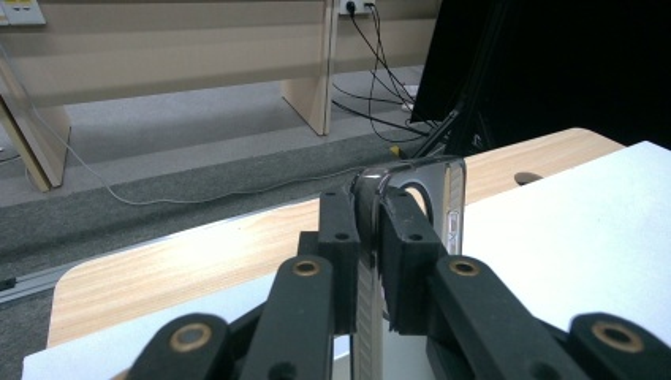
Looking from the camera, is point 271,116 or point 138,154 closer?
point 138,154

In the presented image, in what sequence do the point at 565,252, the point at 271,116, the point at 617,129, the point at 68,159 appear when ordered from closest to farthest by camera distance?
the point at 565,252 → the point at 617,129 → the point at 68,159 → the point at 271,116

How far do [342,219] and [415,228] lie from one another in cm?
1.9

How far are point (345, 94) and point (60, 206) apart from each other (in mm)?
1624

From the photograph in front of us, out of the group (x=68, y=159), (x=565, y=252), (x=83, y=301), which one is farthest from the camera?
(x=68, y=159)

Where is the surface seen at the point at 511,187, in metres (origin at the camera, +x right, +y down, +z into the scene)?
(0.237, -0.004, 0.459)

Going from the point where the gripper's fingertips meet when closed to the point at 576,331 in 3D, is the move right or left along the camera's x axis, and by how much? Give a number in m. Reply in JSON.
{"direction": "right", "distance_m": 0.030}

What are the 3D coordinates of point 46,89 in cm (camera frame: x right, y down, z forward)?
(-100.5, -35.2, 118.7)

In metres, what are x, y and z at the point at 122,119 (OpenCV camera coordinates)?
(-1.143, -0.381, 1.835)

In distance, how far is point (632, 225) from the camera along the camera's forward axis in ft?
1.250

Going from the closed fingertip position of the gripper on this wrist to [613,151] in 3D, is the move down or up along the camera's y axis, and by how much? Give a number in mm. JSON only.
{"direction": "up", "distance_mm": 71}

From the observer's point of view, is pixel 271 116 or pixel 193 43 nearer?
pixel 193 43

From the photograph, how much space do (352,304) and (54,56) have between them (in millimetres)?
1493

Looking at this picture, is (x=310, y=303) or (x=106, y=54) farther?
(x=106, y=54)

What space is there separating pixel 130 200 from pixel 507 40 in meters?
1.554

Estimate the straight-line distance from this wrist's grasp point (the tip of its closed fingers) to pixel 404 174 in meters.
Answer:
0.021

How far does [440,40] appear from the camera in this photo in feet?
4.411

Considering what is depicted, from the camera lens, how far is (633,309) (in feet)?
0.963

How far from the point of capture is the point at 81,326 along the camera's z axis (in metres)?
0.270

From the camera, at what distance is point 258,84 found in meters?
2.313

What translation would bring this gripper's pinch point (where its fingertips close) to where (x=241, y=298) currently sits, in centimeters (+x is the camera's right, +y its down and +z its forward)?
(-8.5, 8.0, 16.3)

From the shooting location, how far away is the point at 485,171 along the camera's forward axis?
484 mm

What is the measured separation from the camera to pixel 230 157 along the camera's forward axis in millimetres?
1621

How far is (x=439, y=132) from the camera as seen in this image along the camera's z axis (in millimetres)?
1506

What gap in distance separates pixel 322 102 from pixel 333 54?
245mm

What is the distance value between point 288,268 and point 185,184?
1.502m

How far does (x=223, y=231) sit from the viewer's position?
361 mm
